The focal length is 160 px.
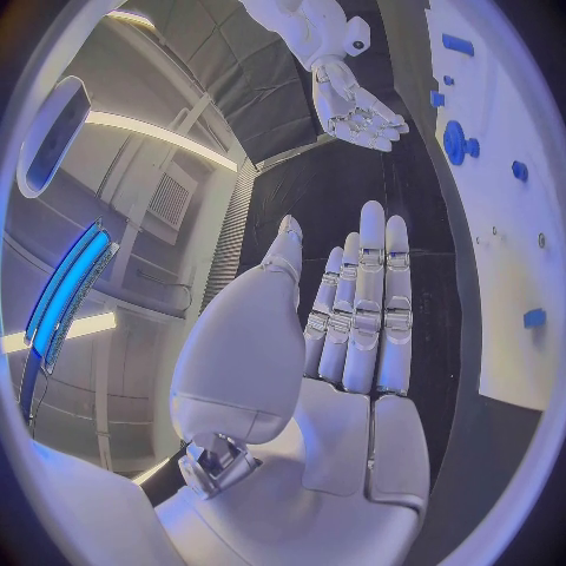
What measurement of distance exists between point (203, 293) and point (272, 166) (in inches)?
49.76

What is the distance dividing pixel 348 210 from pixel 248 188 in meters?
1.188

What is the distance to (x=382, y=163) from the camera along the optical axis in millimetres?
709

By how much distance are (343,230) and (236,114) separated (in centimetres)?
107.7

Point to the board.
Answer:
(519, 249)

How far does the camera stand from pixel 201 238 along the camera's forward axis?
1.941 m

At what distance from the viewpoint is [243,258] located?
4.154 feet

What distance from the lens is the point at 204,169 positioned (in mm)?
2135

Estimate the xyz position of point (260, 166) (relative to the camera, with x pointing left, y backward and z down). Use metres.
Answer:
(0.254, -1.424, -0.934)

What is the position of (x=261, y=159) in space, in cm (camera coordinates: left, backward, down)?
(21.6, -125.5, -88.4)

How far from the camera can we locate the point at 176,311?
1.816 metres

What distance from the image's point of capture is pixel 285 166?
118.5 cm

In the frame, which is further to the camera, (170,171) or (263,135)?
(170,171)

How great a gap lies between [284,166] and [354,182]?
64.1cm

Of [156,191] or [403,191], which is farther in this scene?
[156,191]

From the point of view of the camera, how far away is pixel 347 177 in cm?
83.2

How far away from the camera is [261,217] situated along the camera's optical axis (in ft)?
4.029

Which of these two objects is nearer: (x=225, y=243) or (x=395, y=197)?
(x=395, y=197)
